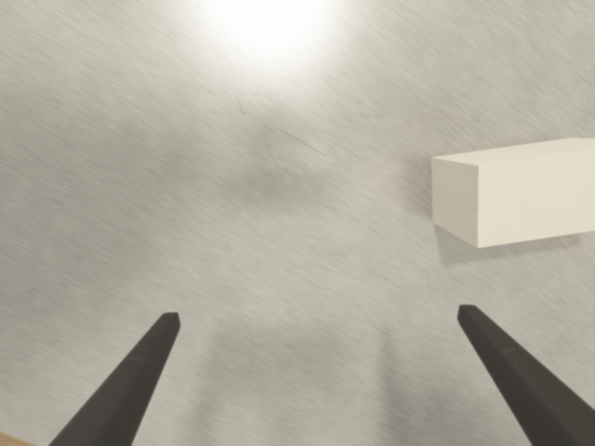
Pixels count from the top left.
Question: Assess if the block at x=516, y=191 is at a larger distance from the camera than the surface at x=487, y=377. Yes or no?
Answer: no

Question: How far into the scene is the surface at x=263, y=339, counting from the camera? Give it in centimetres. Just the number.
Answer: 25.0

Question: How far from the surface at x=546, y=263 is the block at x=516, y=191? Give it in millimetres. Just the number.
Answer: 110

